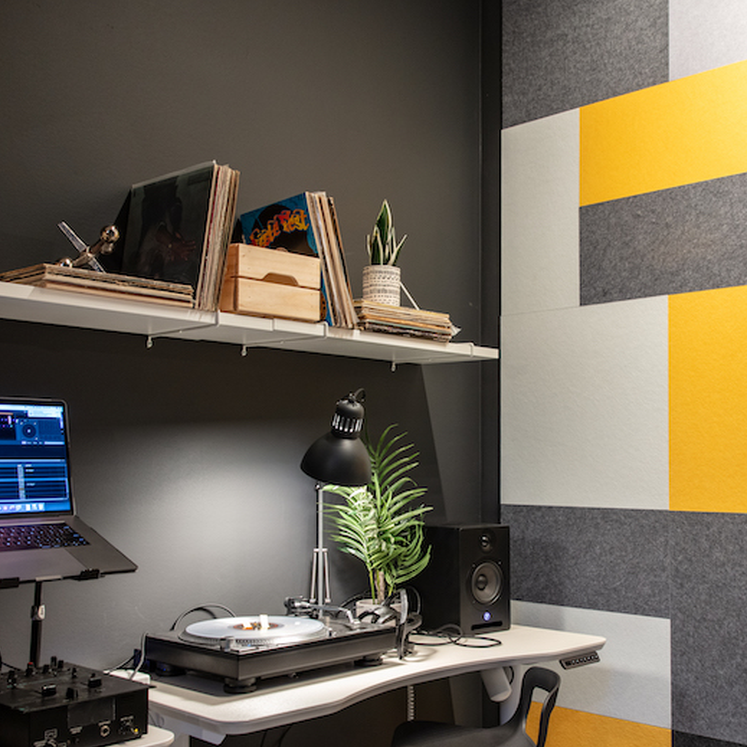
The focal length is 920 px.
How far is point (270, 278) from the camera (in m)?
1.93
